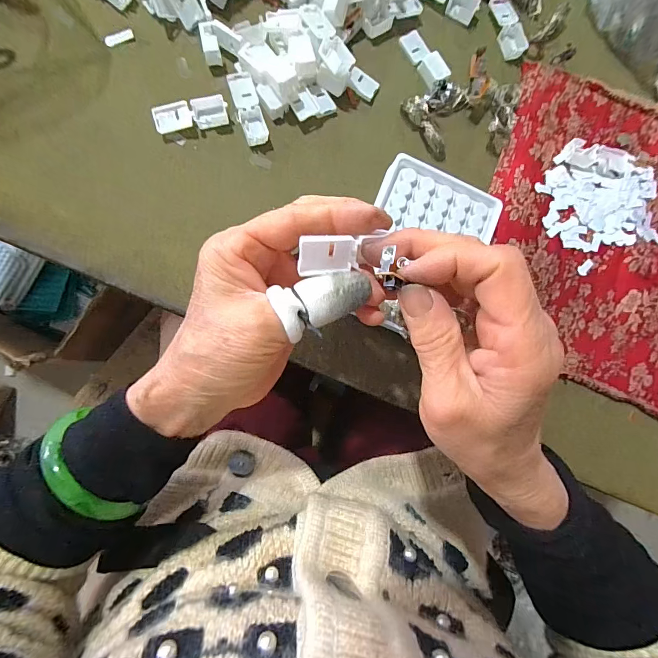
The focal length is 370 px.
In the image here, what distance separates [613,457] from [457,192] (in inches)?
10.54

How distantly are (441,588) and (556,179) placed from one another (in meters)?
0.335

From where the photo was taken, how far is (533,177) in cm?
32.5

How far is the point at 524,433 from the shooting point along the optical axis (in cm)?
16.5

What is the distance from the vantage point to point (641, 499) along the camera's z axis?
0.323m

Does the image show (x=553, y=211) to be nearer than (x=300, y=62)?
No

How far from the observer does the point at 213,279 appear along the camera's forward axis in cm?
17.9

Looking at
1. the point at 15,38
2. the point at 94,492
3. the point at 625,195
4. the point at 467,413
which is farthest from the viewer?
the point at 625,195

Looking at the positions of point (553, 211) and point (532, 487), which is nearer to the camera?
point (532, 487)

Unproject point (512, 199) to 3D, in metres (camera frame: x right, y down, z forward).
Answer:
(0.158, -0.112, 0.320)

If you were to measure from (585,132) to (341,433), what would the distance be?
398mm

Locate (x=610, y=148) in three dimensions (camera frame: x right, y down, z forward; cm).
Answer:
(25.3, -16.3, 33.4)

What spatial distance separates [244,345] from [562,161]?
33.5 centimetres

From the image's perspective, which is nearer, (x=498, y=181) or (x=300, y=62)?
(x=300, y=62)

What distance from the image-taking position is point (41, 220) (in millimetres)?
277

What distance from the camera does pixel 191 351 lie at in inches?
6.97

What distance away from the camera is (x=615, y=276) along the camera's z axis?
1.076 feet

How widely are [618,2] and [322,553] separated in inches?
20.63

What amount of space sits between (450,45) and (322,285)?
1.001ft

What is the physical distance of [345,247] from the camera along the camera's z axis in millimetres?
183

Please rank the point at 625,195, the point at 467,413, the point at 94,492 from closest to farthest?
the point at 467,413, the point at 94,492, the point at 625,195

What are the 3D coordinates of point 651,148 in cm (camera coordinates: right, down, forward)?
(30.2, -16.9, 34.8)

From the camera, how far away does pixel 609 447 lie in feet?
1.067
